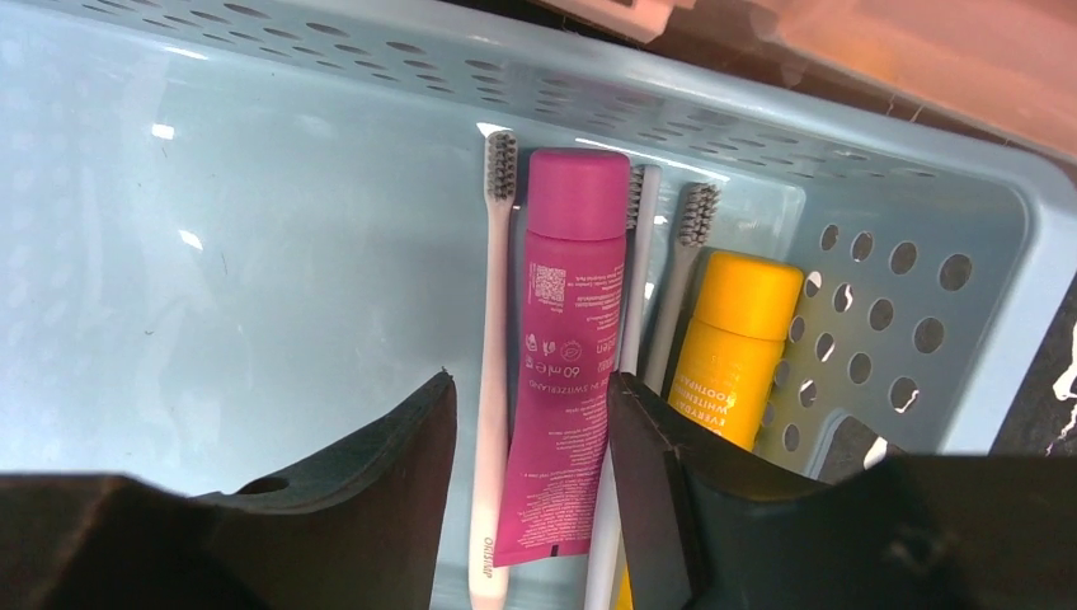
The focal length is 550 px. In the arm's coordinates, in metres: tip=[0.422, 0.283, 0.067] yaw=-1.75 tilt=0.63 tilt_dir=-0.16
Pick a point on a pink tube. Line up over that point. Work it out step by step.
Pink tube: at (568, 331)
Where the gripper would land: (514, 346)
Gap right in the image ≈ 0.016 m
Gap up in the image ≈ 0.009 m
Image right, in the arm's axes = (cos(yaw), sin(yaw)) = (cos(-1.75), sin(-1.75)) = (-0.178, -0.984)
Image up, in the arm's axes = (-sin(yaw), cos(yaw)) = (0.984, -0.178)
Move = gap right * image right + gap up * image up = 0.016 * (-0.178, -0.984) + 0.009 * (0.984, -0.178) = (0.006, -0.017) m
New position = tip + move = (0.422, 0.283) + (0.006, -0.017) = (0.428, 0.266) m
Distance to move = sqrt(0.006^2 + (-0.017)^2) = 0.018 m
Lined up already (within 0.02 m)? 0.018 < 0.02, so yes
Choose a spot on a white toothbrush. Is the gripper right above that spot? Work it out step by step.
White toothbrush: at (493, 292)
Where the gripper would land: (514, 346)
Gap right in the image ≈ -0.008 m
Gap up in the image ≈ 0.016 m
Image right, in the arm's axes = (cos(yaw), sin(yaw)) = (cos(-1.75), sin(-1.75)) = (-0.178, -0.984)
Image up, in the arm's axes = (-sin(yaw), cos(yaw)) = (0.984, -0.178)
Move = gap right * image right + gap up * image up = -0.008 * (-0.178, -0.984) + 0.016 * (0.984, -0.178) = (0.017, 0.005) m
New position = tip + move = (0.422, 0.283) + (0.017, 0.005) = (0.439, 0.288) m
Distance to move = sqrt(0.017^2 + 0.005^2) = 0.018 m
Lined up (within 0.02 m)? 0.018 < 0.02, so yes
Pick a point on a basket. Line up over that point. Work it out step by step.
Basket: at (191, 280)
Where the gripper would land: (514, 346)
Gap right in the image ≈ -0.109 m
Gap up in the image ≈ 0.019 m
Image right, in the arm's axes = (cos(yaw), sin(yaw)) = (cos(-1.75), sin(-1.75)) = (-0.178, -0.984)
Image up, in the arm's axes = (-sin(yaw), cos(yaw)) = (0.984, -0.178)
Move = gap right * image right + gap up * image up = -0.109 * (-0.178, -0.984) + 0.019 * (0.984, -0.178) = (0.038, 0.104) m
New position = tip + move = (0.422, 0.283) + (0.038, 0.104) = (0.460, 0.387) m
Distance to move = sqrt(0.038^2 + 0.104^2) = 0.111 m
Lined up already (within 0.02 m)? 0.111 >= 0.02, so no
